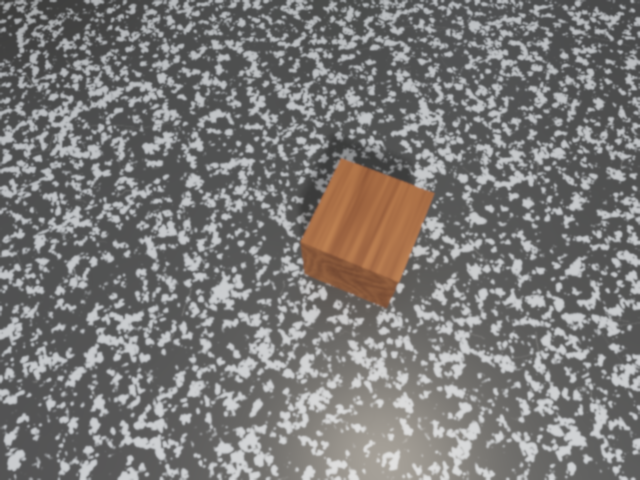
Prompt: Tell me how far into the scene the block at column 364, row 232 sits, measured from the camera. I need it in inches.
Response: Approx. 8.8 inches.

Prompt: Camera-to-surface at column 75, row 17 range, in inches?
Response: Approx. 13.0 inches.

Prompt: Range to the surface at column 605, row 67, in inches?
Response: Approx. 12.3 inches.

